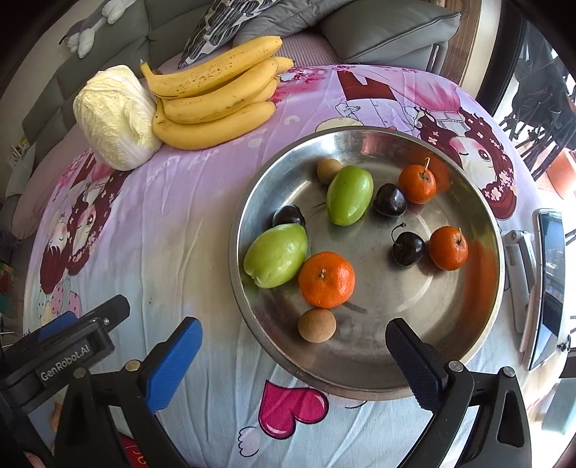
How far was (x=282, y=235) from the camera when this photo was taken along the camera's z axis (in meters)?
0.16

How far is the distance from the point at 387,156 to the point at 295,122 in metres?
0.12

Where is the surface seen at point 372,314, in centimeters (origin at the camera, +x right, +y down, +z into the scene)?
(6.5, 4.9, 16.5)

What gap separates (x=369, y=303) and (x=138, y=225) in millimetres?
273

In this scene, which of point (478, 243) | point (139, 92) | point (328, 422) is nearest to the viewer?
point (328, 422)

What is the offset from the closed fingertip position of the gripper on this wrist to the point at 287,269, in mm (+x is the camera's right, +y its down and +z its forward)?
(-4, -25, 22)

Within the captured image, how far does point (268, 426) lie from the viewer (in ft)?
0.45

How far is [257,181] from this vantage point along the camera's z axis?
18.2cm

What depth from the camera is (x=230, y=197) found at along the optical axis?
0.22 meters

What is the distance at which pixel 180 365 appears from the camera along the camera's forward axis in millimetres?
78

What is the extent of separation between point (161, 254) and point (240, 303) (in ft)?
0.41

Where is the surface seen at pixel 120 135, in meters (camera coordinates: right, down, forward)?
(-0.220, -0.151, 0.188)

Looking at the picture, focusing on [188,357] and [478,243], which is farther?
[478,243]

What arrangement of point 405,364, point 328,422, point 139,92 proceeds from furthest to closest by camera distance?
point 139,92 > point 328,422 > point 405,364

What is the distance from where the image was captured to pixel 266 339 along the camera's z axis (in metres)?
0.14

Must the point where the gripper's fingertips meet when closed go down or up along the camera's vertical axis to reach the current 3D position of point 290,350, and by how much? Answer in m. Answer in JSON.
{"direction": "down", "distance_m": 0.030}

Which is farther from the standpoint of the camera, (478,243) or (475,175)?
(475,175)

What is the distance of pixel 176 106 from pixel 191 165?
87 millimetres

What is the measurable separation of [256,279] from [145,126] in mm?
228

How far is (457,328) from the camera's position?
139 millimetres

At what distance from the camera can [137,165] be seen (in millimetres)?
261

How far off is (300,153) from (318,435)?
0.24m

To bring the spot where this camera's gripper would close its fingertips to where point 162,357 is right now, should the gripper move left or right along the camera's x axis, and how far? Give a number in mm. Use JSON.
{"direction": "left", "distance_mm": 51}

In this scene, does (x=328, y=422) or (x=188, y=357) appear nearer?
(x=188, y=357)

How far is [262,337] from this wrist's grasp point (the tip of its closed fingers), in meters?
0.03

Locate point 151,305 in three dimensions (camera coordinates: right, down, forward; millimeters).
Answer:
(-145, 53, 190)

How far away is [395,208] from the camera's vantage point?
0.17 meters
